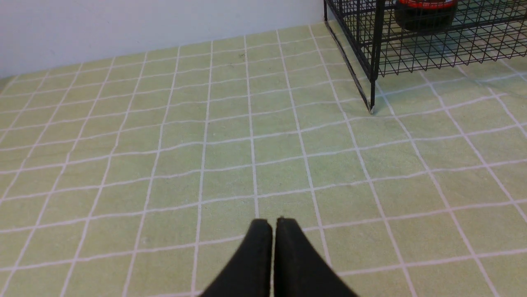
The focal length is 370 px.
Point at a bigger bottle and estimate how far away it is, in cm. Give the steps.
Location: (425, 15)
Edges: (395, 16), (454, 16)
Size in pixels = 454 - 395 = 59 px
Actual size ≈ 6.1 cm
Distance = focal length * actual size / size in pixels = 370 * 6.1 / 59 = 38.3 cm
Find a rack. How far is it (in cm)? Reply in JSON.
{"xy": [483, 36], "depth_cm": 46.3}
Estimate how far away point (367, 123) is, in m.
0.36
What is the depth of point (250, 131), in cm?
37.9
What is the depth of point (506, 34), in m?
0.44
